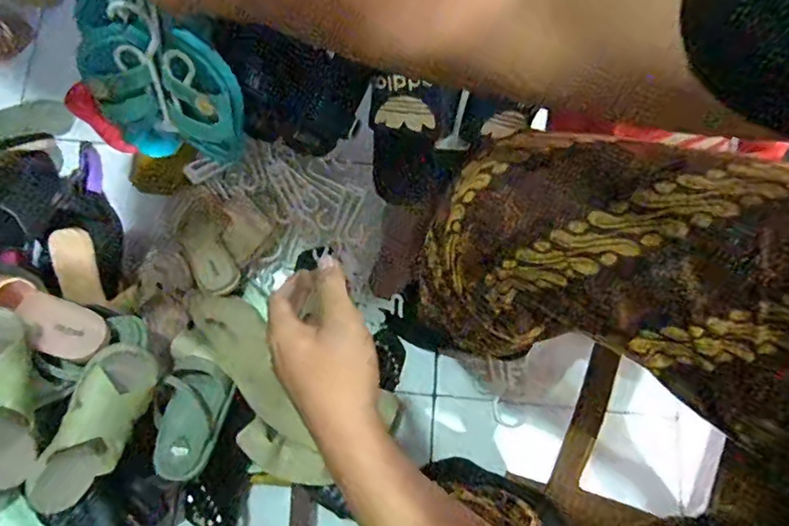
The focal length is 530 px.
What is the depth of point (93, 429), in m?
0.604
